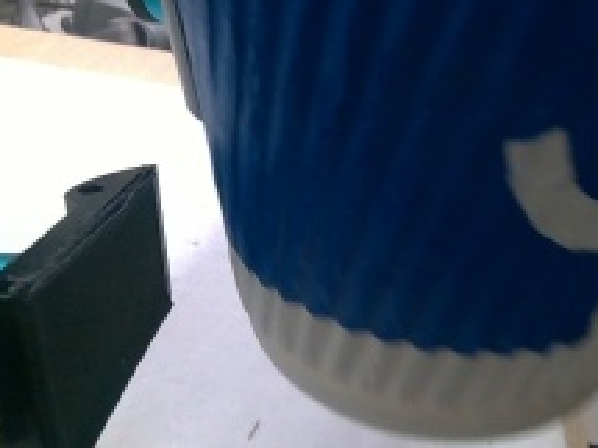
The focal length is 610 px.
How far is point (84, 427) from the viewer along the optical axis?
9.9 centimetres

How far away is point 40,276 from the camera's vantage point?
90 millimetres

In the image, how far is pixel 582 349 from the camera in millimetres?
63

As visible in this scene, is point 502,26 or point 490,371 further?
point 490,371

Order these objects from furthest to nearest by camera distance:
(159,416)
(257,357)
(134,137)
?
1. (134,137)
2. (257,357)
3. (159,416)

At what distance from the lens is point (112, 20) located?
5.868ft

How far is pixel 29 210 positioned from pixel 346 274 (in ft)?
0.95

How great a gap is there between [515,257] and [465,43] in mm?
21

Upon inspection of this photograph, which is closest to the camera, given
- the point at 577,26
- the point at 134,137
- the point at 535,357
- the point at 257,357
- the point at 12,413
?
the point at 577,26

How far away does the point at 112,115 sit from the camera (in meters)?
0.41

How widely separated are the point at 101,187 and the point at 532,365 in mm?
86

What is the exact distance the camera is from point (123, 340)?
0.368ft

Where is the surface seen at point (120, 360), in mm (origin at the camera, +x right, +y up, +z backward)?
(-31, -24, -111)

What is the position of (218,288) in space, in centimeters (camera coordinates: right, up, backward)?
(-3.5, -2.8, -27.7)

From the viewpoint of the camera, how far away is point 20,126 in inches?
15.03

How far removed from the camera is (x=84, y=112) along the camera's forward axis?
0.41 meters

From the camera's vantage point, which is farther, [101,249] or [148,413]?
[148,413]

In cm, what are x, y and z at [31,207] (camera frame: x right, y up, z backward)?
(-13.3, 0.9, -31.7)

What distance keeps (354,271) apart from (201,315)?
0.690ft

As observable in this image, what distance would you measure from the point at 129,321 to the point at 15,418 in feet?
0.09

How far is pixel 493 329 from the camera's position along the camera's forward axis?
60 millimetres

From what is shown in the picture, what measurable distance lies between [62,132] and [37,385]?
0.32m

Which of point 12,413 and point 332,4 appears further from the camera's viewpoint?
point 12,413
